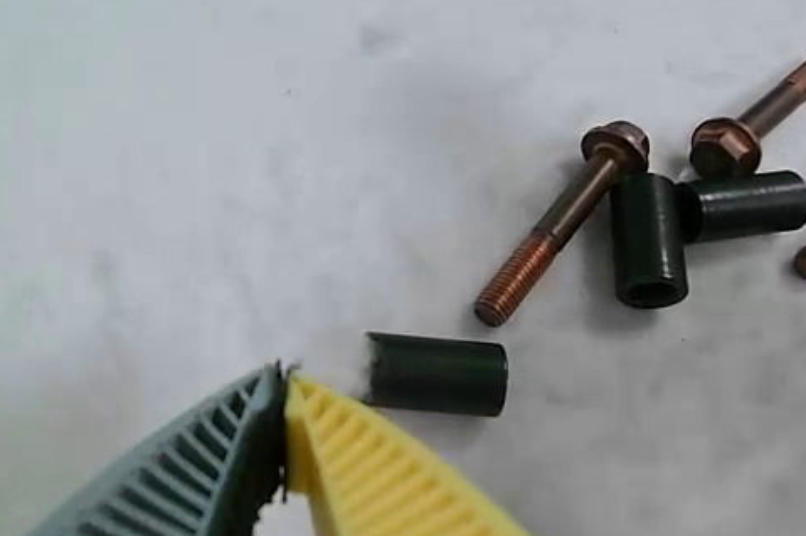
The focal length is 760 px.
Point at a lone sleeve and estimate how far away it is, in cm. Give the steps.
Position in the image: (438, 375)
Edge pixels: (368, 369), (507, 381)
Span in the image = sqrt((507 - 368)^2 + (381 - 369)^2) = 140 px
Actual span: about 3.3 cm
Depth = focal length * actual span / span in the image = 760 * 3.3 / 140 = 17.9 cm
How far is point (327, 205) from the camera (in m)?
0.217
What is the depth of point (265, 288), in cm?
20.3
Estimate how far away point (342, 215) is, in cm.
21.5
